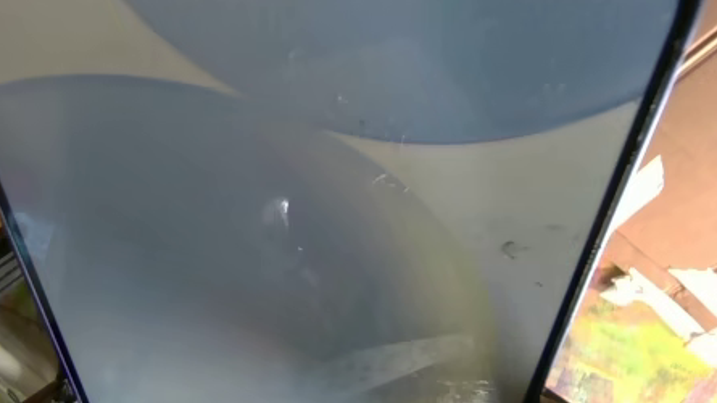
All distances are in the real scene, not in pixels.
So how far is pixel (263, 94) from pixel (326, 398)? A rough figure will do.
5 centimetres
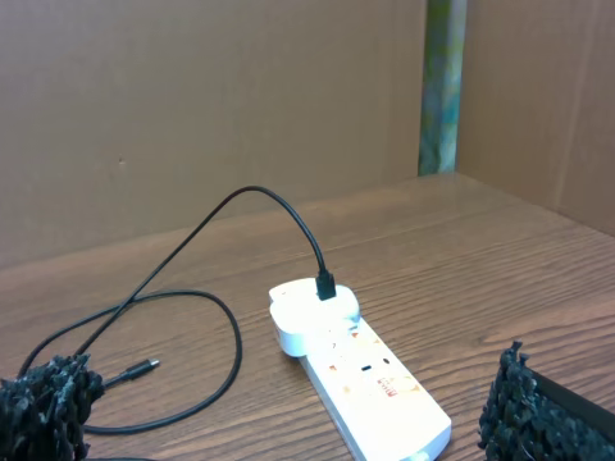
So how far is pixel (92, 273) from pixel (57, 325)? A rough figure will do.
10 centimetres
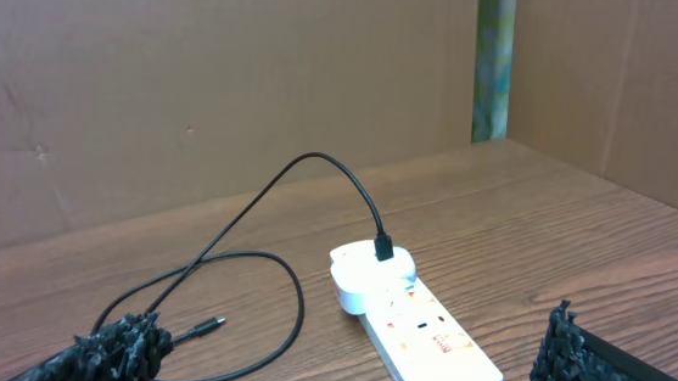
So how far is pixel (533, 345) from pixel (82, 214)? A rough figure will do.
60 centimetres
